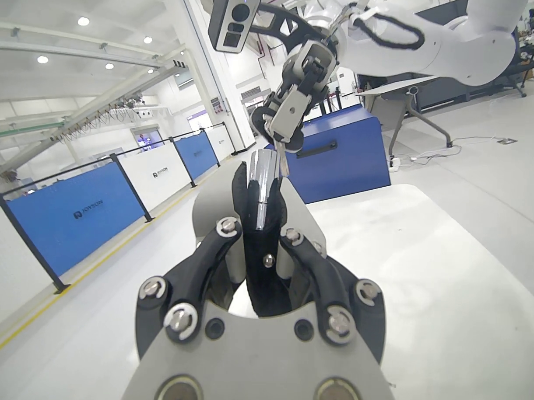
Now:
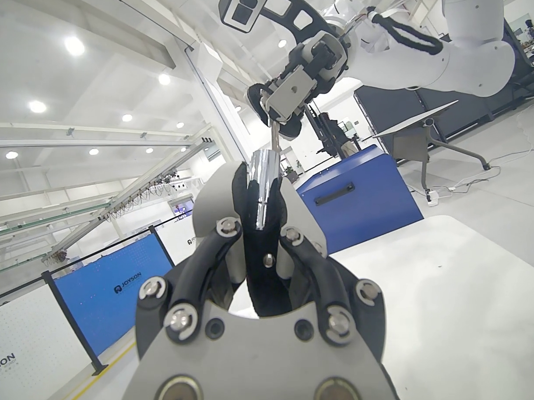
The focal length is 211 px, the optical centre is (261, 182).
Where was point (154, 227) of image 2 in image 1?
[116, 156]
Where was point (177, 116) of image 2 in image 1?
[144, 27]
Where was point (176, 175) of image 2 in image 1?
[141, 100]
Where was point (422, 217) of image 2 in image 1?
[389, 183]
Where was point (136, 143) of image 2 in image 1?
[94, 55]
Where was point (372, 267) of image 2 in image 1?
[341, 223]
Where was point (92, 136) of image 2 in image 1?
[41, 39]
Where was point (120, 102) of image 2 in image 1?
[75, 0]
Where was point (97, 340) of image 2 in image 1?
[58, 262]
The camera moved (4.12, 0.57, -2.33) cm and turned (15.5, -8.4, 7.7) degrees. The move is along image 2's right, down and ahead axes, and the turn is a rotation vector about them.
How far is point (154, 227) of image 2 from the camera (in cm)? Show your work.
In image 1: (116, 156)
Lens distortion: small
Corrected for the turn = (116, 156) rotated by (-15.5, 8.4, -7.7) degrees = (158, 230)
Disparity in x = 158 - 154 = 4 px, too small to triangulate
Estimated depth: about 350.8 cm
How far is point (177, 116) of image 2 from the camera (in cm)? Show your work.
In image 1: (144, 27)
Lens distortion: too large to triangulate
Estimated depth: about 561.3 cm
